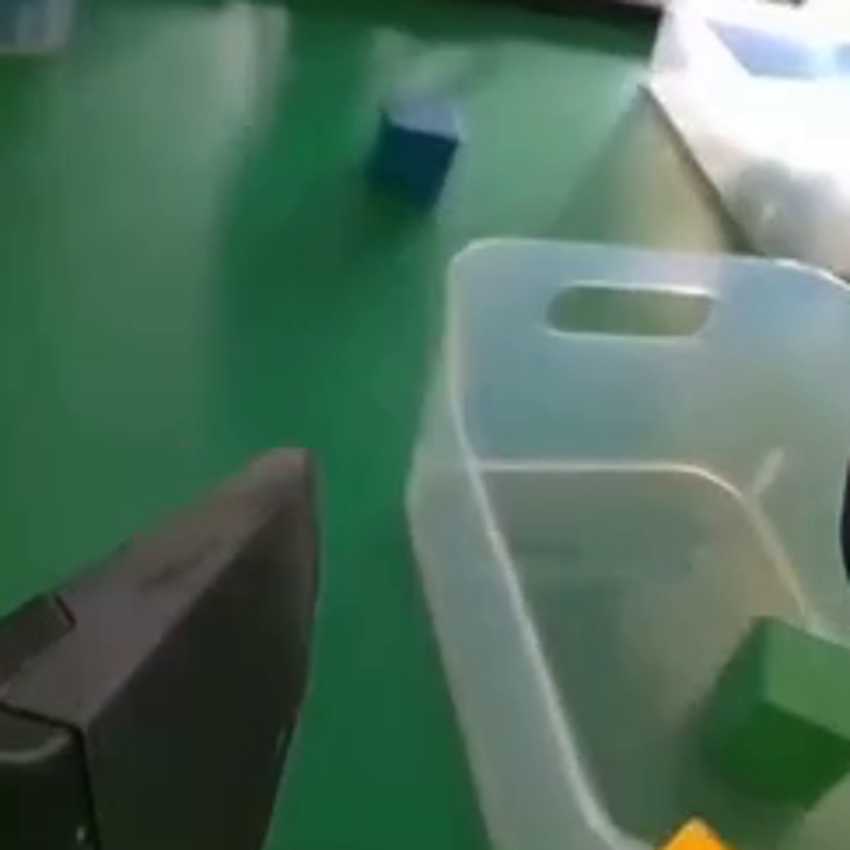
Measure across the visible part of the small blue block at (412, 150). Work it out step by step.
Real span ≈ 4.0 cm
Opposite edges: (399, 191), (430, 98)
Apparent span = √((430 - 399)² + (191 - 98)²) = 98 px
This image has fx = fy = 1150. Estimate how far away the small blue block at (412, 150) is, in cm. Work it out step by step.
Depth = focal length · real span / apparent span = 1150 · 4.0 / 98 = 46.9 cm
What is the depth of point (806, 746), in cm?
27.5
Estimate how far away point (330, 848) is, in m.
0.250
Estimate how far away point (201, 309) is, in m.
0.378
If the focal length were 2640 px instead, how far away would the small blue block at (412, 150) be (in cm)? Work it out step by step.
Depth = focal length · real span / apparent span = 2640 · 4.0 / 98 = 107.8 cm
